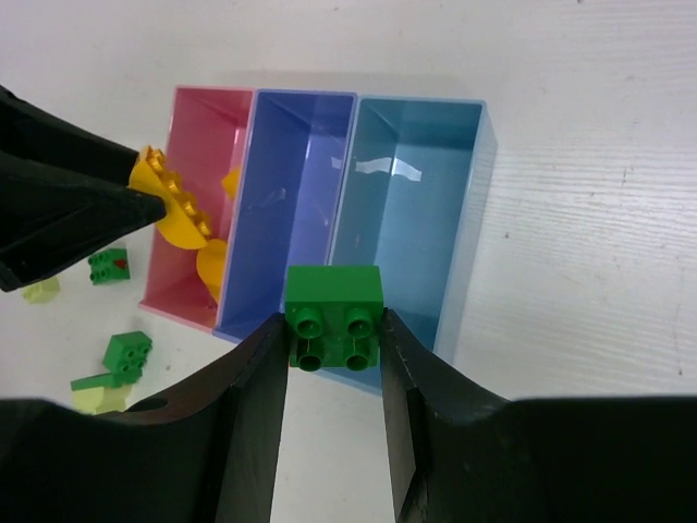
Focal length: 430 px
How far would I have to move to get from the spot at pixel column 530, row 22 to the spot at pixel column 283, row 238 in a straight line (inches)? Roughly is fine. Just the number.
9
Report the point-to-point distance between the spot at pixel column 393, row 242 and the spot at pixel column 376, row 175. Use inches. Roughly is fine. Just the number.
2
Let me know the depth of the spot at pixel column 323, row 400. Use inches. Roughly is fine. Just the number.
13
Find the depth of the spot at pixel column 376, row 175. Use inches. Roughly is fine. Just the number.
11
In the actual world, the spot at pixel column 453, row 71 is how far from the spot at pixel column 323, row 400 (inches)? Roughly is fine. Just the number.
10
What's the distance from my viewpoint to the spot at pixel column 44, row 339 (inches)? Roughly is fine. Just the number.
19
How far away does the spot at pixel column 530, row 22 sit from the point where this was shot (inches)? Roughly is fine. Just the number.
11
